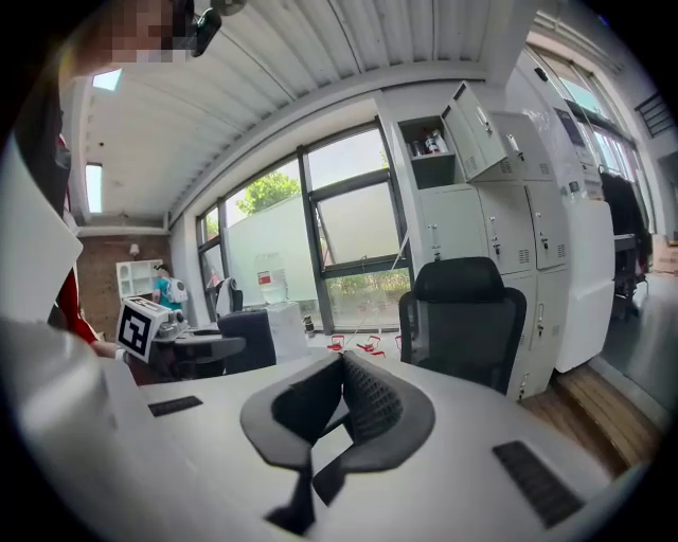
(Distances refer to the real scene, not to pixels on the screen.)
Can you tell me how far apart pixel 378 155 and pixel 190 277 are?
3.722 meters

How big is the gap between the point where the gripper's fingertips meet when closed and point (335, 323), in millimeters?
1832

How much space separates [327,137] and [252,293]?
2.340 metres

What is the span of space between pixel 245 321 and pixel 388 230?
5.180 ft

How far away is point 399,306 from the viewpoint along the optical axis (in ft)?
2.523

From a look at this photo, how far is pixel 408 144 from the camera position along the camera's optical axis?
2.448 feet

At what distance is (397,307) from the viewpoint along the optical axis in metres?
1.587

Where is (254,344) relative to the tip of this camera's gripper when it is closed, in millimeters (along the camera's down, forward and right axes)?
(55, 110, -122)

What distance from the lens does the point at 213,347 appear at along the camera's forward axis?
177 millimetres

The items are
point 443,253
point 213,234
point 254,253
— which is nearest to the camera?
point 443,253

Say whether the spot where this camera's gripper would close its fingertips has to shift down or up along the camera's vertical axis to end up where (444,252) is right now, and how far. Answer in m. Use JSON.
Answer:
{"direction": "up", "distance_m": 0.153}

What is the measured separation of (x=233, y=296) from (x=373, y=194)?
1.930m

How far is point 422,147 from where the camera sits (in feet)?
2.539

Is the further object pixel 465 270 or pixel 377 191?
pixel 377 191

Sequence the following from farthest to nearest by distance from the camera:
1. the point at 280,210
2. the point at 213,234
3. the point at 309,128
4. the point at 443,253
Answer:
1. the point at 213,234
2. the point at 280,210
3. the point at 309,128
4. the point at 443,253

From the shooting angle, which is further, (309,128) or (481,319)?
(309,128)

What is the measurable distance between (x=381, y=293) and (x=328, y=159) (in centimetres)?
165.0

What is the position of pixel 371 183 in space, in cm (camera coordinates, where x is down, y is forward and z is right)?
(-91.8, 150.1, 31.6)

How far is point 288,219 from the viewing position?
1865mm

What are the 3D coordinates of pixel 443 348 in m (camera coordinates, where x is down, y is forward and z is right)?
(0.327, 0.594, 0.447)

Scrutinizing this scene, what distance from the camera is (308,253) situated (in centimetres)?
180.8

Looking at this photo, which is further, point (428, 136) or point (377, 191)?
point (377, 191)

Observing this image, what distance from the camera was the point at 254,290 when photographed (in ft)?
7.236

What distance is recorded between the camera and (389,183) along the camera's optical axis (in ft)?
4.736

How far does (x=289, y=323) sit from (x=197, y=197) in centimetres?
285.6

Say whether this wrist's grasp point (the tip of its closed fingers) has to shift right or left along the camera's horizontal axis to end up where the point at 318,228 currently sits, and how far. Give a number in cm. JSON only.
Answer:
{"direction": "left", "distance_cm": 24.0}

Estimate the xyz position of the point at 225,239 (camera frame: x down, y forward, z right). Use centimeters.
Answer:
(-57.4, 235.9, -194.5)
